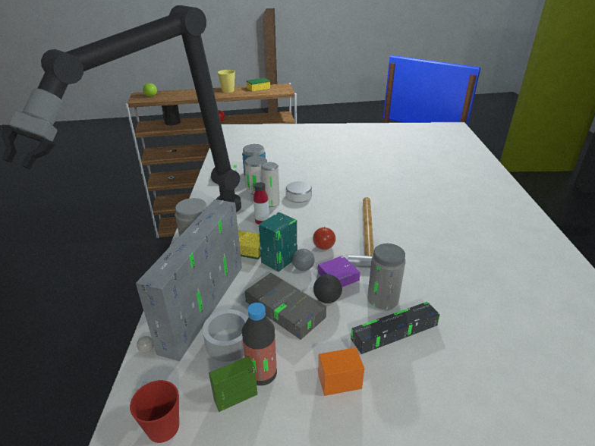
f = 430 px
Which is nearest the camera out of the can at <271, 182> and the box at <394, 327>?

the box

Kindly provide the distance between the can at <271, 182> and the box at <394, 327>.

about 60.1 centimeters

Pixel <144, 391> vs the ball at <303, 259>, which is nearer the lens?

pixel <144, 391>

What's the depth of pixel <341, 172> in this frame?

about 154.6 centimeters

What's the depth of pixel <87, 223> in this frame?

about 241.3 centimeters

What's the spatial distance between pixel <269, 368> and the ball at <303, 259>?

about 32.4 centimeters

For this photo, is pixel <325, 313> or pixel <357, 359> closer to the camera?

pixel <357, 359>

